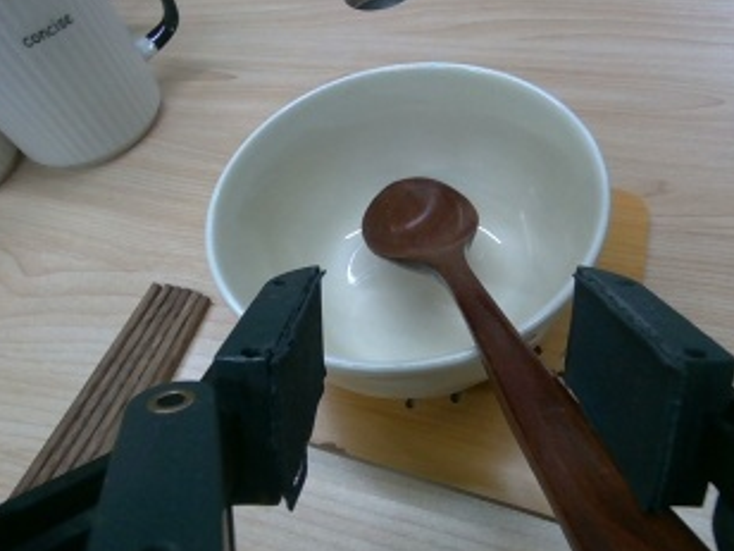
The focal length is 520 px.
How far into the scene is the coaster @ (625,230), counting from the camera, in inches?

I'd estimate 8 inches.

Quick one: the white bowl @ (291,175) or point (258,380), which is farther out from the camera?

It would be the white bowl @ (291,175).

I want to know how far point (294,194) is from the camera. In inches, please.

Depth: 8 inches.

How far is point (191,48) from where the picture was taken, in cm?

Close to 36 centimetres.

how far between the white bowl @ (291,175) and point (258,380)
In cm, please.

I get 13 centimetres.

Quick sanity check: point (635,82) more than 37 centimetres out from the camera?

nope

